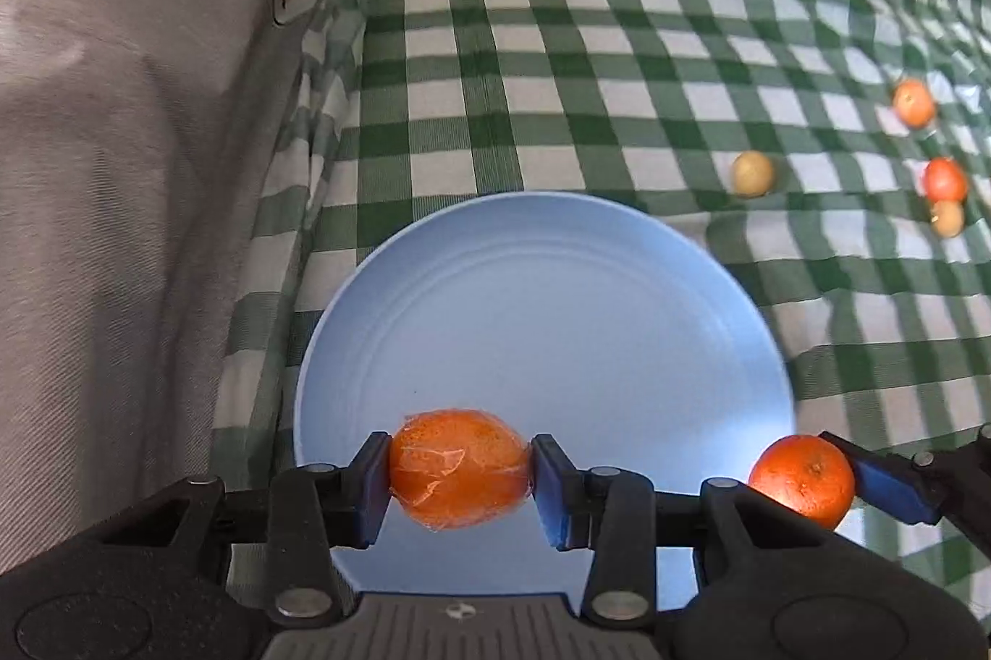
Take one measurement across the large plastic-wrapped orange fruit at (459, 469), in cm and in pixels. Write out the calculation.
Real span ≈ 3.0 cm
Edge pixels: (454, 409), (464, 526)
Span in the image = √((464 − 454)² + (526 − 409)²) = 117 px
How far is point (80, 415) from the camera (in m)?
0.12
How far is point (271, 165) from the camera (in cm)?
25.1
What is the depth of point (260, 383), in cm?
19.6
